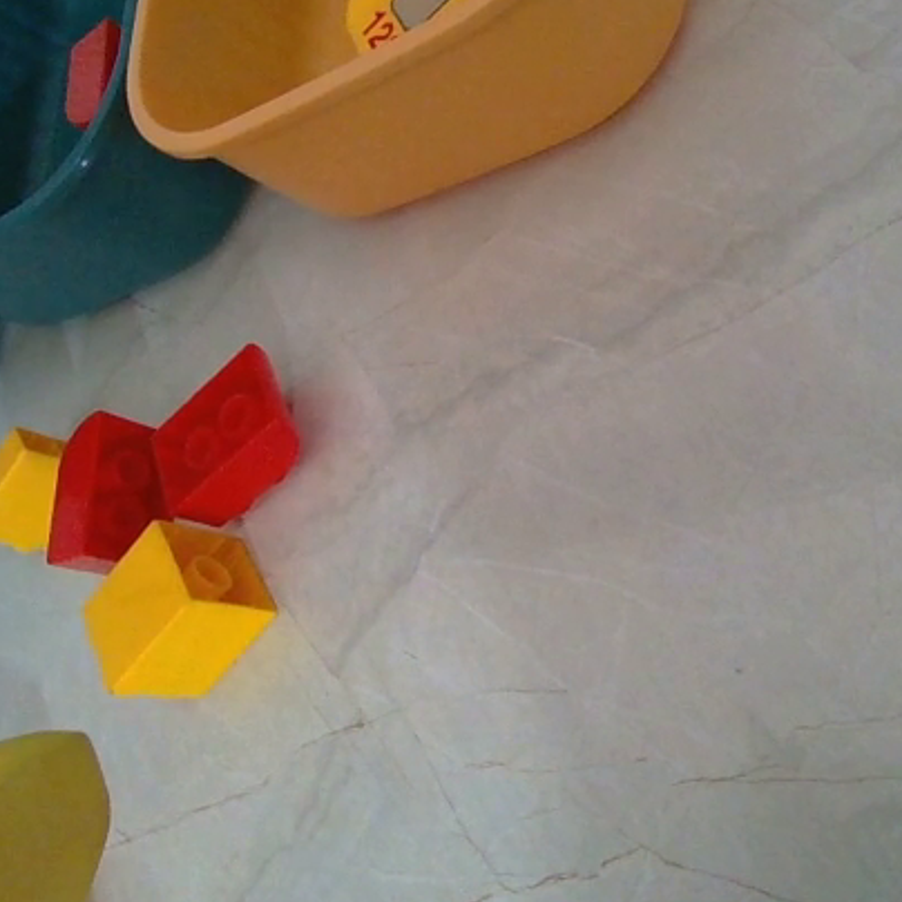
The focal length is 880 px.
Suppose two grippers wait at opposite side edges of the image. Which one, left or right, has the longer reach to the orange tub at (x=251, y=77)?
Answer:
Right.
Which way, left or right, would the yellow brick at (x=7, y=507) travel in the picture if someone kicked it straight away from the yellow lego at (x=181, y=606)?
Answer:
Left.
